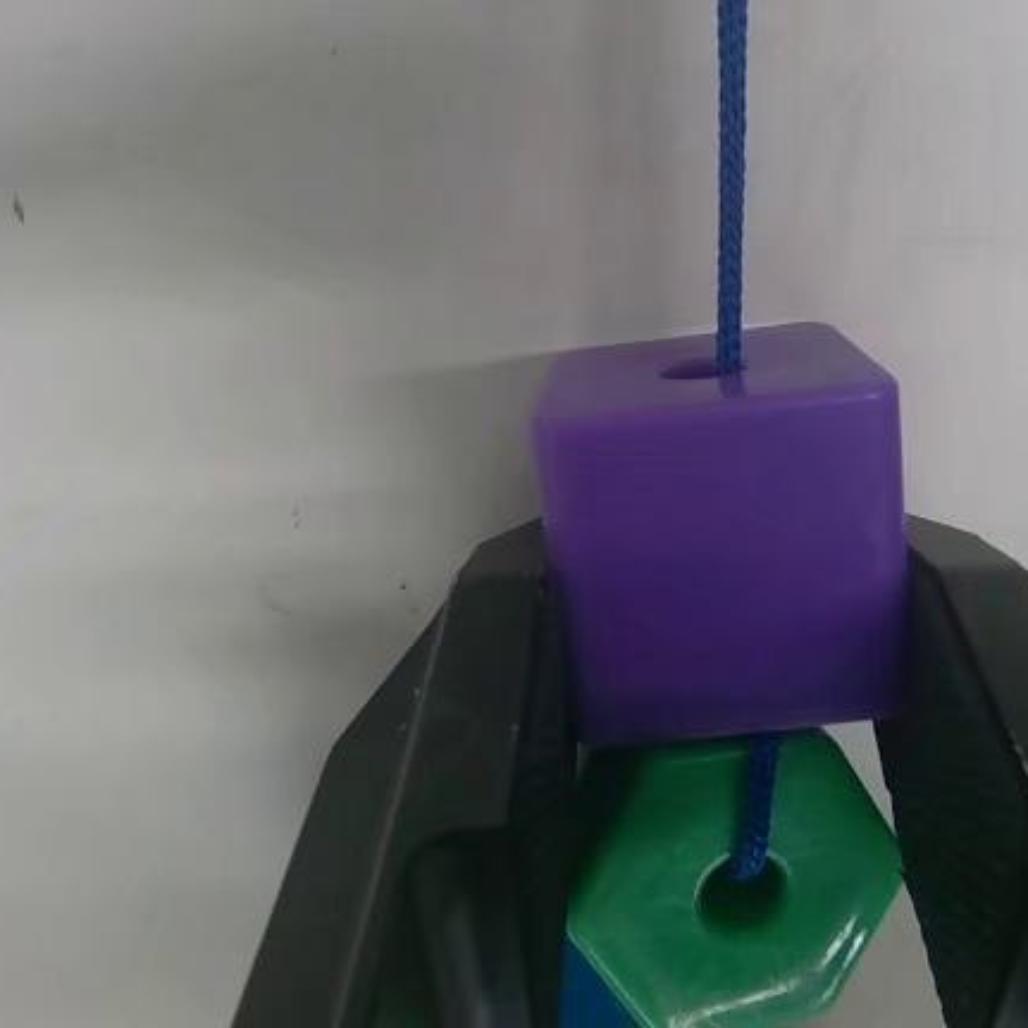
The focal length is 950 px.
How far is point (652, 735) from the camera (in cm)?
8.0
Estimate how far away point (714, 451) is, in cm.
7.3
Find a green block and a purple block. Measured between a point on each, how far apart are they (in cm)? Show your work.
Green block: pixel (695, 945), depth ≈ 8.6 cm
Purple block: pixel (721, 514), depth ≈ 7.4 cm
Difference in the image plane ≈ 4.1 cm
Depth difference = 8.6 − 7.4 = 1.2 cm
Distance = √(difference in the image plane² + depth difference²) = √(4.1² + 1.2²) = 4.3 cm
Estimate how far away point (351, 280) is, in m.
0.094
